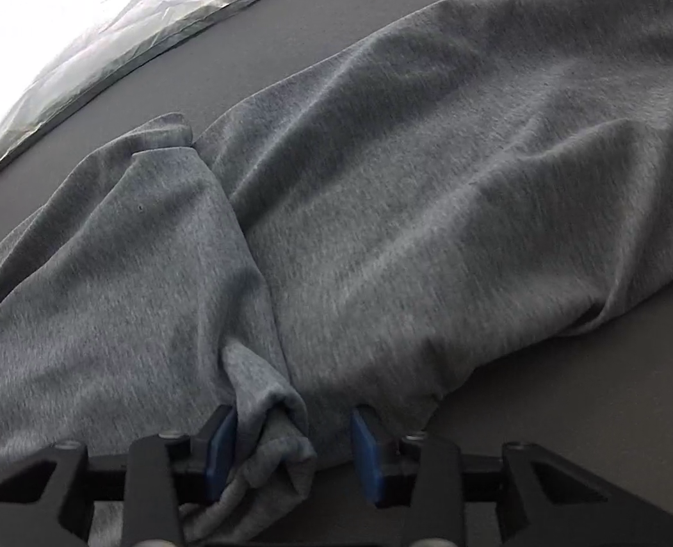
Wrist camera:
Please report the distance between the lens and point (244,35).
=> roughly 37.5 centimetres
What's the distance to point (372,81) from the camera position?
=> roughly 24.9 centimetres
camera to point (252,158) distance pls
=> roughly 25.1 centimetres
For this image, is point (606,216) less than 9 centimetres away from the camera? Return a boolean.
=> false
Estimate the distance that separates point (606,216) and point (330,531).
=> roughly 15.9 centimetres
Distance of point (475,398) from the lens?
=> roughly 16.8 centimetres
